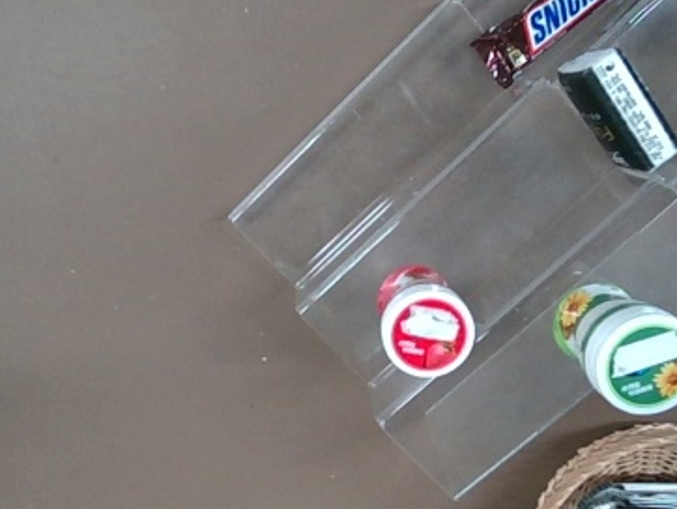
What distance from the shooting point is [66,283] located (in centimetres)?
59.3

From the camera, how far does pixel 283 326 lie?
599 millimetres

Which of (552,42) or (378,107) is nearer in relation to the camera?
(552,42)

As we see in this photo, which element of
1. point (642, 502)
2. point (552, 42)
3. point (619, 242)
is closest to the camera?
point (552, 42)

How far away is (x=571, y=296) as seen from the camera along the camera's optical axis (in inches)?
17.54

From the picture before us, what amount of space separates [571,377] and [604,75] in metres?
0.21

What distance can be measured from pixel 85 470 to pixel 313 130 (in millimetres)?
350

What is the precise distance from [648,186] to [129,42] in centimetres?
37.9

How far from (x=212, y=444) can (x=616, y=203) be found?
377 millimetres

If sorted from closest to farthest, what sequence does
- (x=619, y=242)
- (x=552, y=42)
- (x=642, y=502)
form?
(x=552, y=42), (x=619, y=242), (x=642, y=502)

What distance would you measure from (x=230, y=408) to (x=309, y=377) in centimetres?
7.2

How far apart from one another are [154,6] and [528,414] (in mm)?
401

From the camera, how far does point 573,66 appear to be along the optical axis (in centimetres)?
45.3

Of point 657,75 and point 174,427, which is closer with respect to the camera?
point 657,75

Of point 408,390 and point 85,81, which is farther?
point 85,81

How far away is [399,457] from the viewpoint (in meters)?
0.62

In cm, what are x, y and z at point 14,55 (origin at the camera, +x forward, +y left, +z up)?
(55.9, 24.1, 14.8)

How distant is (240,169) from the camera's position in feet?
1.88

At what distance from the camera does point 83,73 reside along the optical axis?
561 mm

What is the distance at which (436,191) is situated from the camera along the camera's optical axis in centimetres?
57.0

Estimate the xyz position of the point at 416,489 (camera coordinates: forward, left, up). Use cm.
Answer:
(62.6, -6.7, -20.1)

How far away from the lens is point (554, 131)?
56.8 centimetres

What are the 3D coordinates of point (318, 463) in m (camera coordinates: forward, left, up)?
(0.621, 0.017, -0.178)
